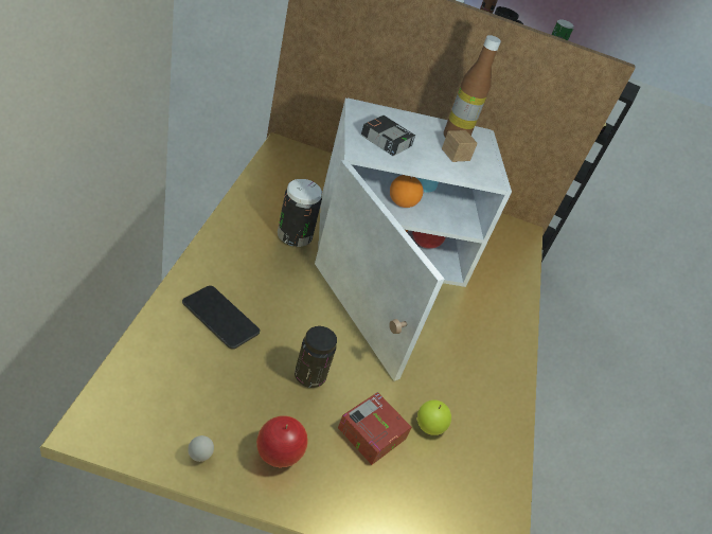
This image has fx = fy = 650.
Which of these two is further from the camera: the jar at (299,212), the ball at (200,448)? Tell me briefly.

Farther: the jar

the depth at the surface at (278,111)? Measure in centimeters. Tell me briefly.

About 175 cm from the camera.

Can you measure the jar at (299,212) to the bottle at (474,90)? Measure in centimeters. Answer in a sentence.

I'd say 45 cm.

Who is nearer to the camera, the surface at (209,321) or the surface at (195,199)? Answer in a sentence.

The nearer one is the surface at (209,321).

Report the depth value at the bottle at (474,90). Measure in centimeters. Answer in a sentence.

The camera is 133 cm from the bottle at (474,90).

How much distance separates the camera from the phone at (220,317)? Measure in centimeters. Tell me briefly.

127 cm.

